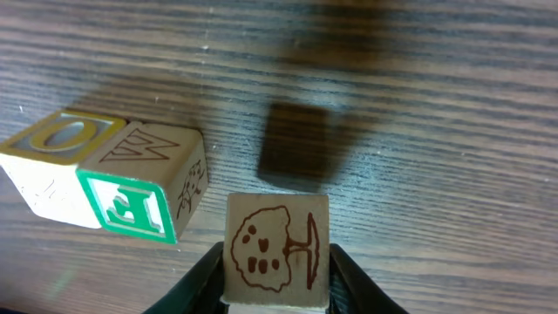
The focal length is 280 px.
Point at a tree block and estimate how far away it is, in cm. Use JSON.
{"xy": [275, 252], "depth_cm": 8.2}
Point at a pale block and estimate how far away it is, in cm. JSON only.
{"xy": [44, 153], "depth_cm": 9.0}
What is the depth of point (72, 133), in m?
0.100
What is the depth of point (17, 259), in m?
0.208
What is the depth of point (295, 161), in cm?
10.6
